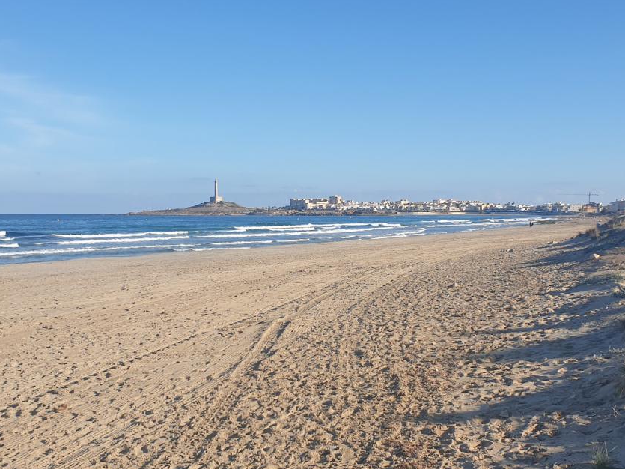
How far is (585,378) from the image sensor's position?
6.48m

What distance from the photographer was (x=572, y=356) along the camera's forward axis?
24.7ft

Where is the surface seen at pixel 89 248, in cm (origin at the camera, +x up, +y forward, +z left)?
(-82, 3504, 1303)

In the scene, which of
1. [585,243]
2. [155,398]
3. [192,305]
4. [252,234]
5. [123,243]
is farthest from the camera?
[252,234]

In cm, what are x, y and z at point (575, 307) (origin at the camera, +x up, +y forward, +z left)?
(-130, 1072, -465)

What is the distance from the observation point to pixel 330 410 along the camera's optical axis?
636 centimetres

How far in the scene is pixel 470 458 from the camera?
16.2ft

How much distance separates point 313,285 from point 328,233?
3900 cm

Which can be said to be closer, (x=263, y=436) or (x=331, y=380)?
(x=263, y=436)

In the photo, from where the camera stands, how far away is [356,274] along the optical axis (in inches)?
773

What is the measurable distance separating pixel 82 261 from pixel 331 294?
49.5ft

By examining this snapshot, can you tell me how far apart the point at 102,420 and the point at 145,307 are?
732cm

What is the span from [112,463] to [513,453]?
135 inches

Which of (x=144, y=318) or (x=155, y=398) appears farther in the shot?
(x=144, y=318)

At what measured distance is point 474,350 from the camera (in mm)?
8479

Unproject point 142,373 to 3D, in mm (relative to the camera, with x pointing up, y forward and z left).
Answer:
(-1891, 8130, 2312)

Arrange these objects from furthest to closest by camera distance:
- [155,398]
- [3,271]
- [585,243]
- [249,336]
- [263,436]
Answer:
[585,243]
[3,271]
[249,336]
[155,398]
[263,436]

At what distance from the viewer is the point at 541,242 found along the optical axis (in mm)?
32760

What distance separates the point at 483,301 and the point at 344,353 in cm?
490

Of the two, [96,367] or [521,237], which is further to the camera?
[521,237]

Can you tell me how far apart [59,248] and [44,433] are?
32.0 m

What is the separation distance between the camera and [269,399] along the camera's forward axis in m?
6.83

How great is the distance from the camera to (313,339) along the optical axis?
9962 mm
